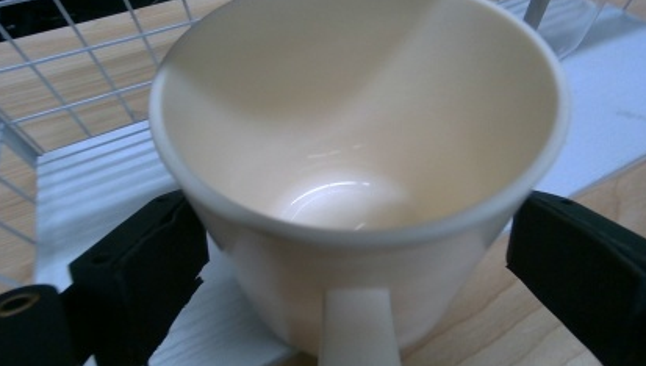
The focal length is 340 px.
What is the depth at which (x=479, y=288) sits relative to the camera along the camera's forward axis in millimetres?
148

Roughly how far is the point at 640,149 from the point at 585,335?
0.15 m

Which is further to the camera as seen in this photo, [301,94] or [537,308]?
[537,308]

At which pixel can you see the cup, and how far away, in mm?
(358, 152), 136 mm

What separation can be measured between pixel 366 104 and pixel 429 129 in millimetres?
23

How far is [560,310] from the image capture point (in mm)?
73

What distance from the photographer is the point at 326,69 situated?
0.350 feet

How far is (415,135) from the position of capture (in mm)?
117

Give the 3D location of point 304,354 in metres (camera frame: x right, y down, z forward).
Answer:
(-0.007, 0.065, 0.128)

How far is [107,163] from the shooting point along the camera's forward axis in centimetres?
17.8

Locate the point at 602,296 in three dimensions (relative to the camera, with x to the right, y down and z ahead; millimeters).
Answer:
(54, 22, 65)

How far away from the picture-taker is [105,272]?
2.39 inches

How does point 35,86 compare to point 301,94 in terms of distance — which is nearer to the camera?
point 301,94

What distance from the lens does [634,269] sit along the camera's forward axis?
59 mm

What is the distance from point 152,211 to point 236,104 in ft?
0.12

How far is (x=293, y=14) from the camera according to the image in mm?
92

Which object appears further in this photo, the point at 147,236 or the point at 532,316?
the point at 532,316

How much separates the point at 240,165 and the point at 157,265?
41 mm
